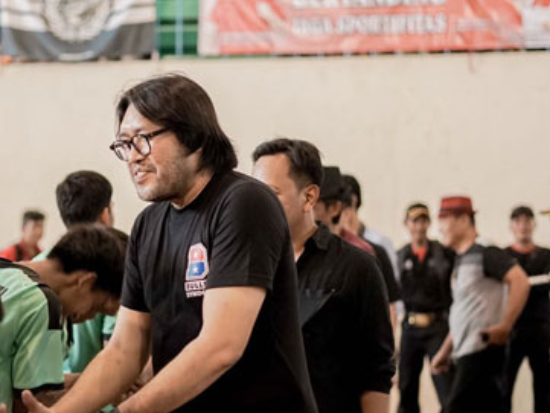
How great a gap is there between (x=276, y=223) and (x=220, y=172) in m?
0.20

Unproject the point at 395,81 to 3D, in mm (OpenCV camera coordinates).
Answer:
(1078, -1123, 11540)

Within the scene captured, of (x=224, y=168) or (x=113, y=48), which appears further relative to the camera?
(x=113, y=48)

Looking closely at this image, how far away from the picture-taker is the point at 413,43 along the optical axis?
11114 mm

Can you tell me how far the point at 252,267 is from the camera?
2.76 meters

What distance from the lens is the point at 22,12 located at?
11.5 meters

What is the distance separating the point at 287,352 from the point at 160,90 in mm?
662

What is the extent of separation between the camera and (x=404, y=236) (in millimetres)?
11773

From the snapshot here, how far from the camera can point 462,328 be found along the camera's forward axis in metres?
7.76

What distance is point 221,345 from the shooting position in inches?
106

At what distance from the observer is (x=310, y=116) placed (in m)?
11.7

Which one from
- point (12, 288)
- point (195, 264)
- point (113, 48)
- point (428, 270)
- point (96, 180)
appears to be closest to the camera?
point (195, 264)

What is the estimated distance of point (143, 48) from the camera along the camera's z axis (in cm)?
1131

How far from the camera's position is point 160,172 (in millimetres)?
2882

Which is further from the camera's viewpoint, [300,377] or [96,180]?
[96,180]

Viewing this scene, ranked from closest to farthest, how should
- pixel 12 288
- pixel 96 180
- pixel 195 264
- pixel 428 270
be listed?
pixel 195 264 → pixel 12 288 → pixel 96 180 → pixel 428 270

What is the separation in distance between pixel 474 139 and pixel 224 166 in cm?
887

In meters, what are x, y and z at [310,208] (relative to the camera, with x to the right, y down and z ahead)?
(0.11, 0.00, 4.00)

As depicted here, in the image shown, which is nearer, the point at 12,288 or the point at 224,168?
the point at 224,168

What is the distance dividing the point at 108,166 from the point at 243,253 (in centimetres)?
914

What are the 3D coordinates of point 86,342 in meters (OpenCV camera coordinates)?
(-0.77, 0.56, 5.15)

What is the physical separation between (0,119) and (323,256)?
846 centimetres

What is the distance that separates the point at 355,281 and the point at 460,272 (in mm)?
3990
